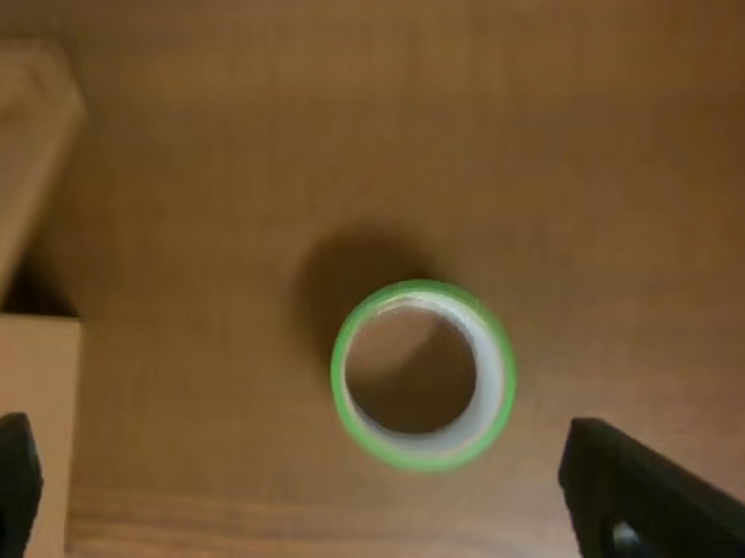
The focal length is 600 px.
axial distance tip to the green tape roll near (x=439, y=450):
16cm.
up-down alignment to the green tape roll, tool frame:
16cm down.
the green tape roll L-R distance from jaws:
7cm to the right.
